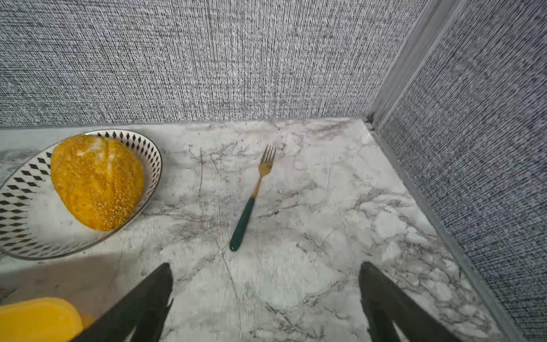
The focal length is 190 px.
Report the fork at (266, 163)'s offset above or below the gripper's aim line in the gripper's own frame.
Down 8 cm.
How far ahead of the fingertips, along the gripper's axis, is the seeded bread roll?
16 cm.
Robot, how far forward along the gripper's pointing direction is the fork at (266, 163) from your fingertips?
28 cm.
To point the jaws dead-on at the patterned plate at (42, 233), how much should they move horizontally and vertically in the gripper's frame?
Left 31 cm, down 10 cm.
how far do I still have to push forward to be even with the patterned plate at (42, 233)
13 cm.
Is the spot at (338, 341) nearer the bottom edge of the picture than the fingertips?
Yes.
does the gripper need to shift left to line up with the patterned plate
Yes.
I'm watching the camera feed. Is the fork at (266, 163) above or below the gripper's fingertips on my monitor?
Above.
